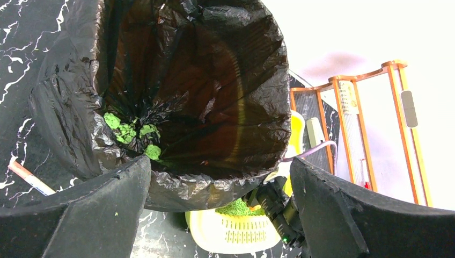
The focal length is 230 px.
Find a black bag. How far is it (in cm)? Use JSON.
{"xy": [185, 65], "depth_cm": 43.8}
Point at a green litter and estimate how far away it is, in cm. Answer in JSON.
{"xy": [236, 209], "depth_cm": 58.9}
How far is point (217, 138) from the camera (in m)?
0.41
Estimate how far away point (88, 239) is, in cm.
8.0
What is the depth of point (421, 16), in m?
0.57
